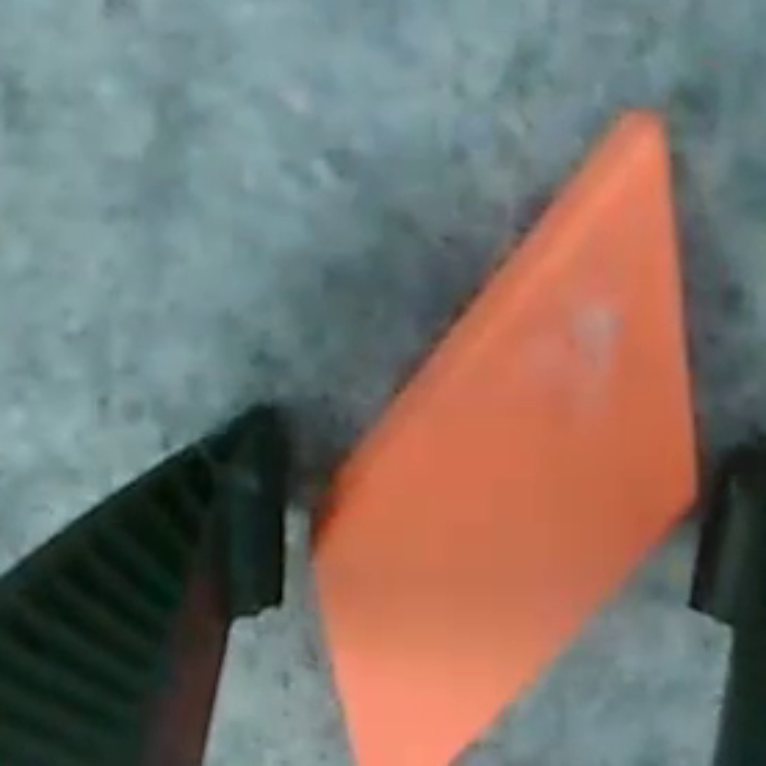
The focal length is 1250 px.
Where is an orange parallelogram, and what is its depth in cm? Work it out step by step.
Location: (504, 499)
Endpoints: (408, 388), (632, 567)
Size in pixels = sqrt((632 - 408)^2 + (567 - 388)^2) = 287 px
Physical size ≈ 2.6 cm
Distance = focal length * physical size / size in pixels = 1250 * 2.6 / 287 = 11.3 cm
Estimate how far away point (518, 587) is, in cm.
11.4
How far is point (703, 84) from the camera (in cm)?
10.6
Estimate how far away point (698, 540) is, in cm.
12.1
